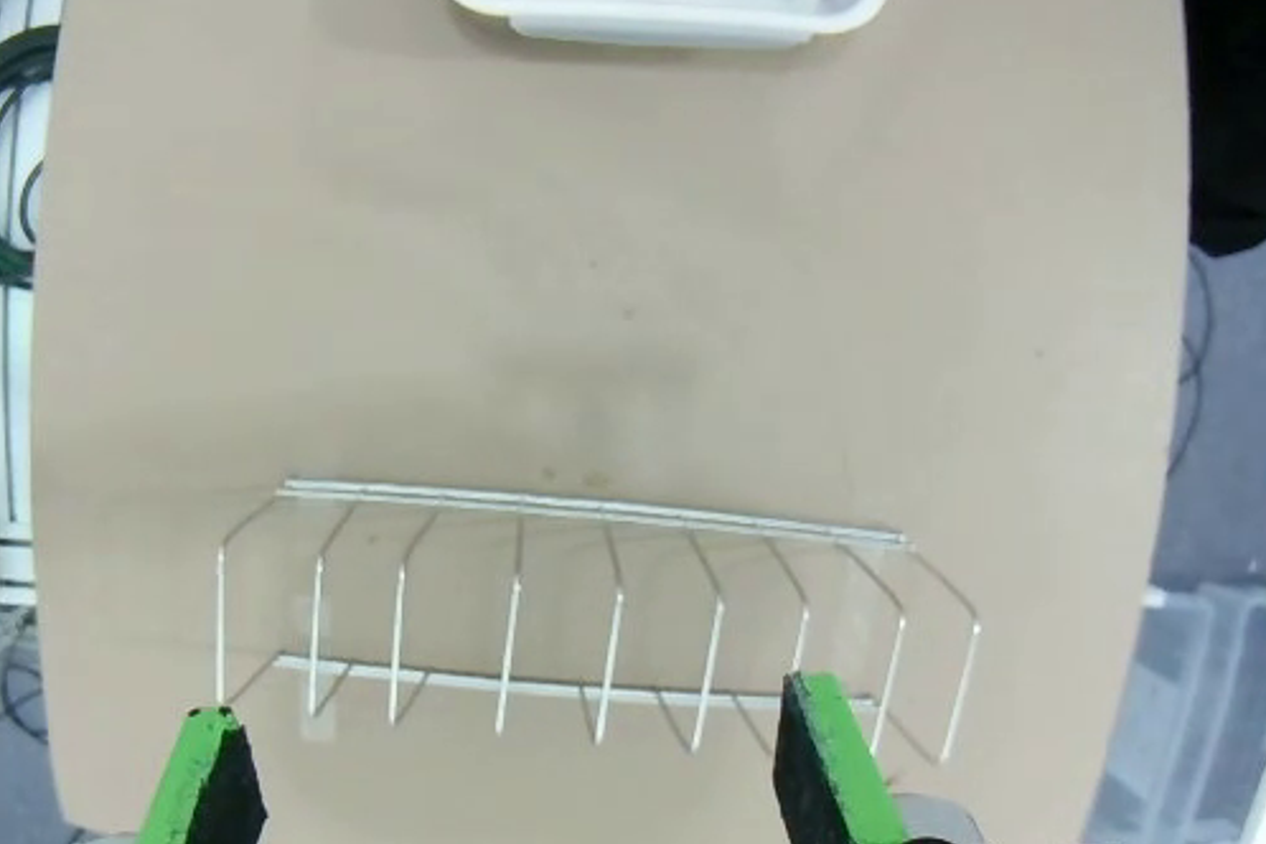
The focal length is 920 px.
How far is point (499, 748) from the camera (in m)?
0.45
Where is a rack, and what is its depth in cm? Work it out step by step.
Location: (512, 596)
Opposite edges: (588, 735), (605, 502)
Size in the image = sqrt((605 - 588)^2 + (735 - 502)^2) = 234 px
Real size: about 11.6 cm
Distance = focal length * real size / size in the image = 920 * 11.6 / 234 = 45.6 cm
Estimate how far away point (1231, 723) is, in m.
1.34
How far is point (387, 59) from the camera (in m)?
0.39
